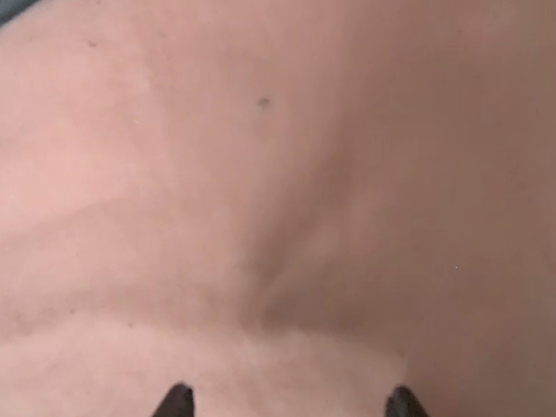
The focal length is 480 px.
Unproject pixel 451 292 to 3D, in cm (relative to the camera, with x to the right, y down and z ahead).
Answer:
(3.6, 1.6, 10.4)

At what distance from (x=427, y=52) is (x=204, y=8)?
53mm

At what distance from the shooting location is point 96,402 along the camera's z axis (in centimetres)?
14.1

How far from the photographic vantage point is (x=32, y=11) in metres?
0.129

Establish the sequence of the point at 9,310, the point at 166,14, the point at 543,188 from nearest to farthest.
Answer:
the point at 543,188, the point at 166,14, the point at 9,310

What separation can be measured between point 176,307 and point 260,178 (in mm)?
39

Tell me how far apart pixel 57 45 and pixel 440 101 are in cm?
10.0

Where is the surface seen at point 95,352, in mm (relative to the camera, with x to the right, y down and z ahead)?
(-49, 35, 138)

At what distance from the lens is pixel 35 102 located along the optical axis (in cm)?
13.3

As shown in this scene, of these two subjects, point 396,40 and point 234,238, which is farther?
point 234,238

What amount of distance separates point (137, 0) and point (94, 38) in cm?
1.6

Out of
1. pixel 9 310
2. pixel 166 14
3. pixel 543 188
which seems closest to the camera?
pixel 543 188

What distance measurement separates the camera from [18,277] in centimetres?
14.3

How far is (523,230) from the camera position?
9.6cm

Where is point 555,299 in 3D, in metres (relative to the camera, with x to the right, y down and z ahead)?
(0.054, 0.016, 0.097)

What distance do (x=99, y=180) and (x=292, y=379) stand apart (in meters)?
0.068

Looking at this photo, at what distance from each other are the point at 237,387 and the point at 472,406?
2.14 inches

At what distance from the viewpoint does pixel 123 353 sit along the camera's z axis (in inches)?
5.34

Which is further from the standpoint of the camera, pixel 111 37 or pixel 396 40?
pixel 111 37

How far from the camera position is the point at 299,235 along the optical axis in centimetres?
11.3

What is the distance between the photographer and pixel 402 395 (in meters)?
0.093

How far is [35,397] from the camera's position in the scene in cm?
14.8
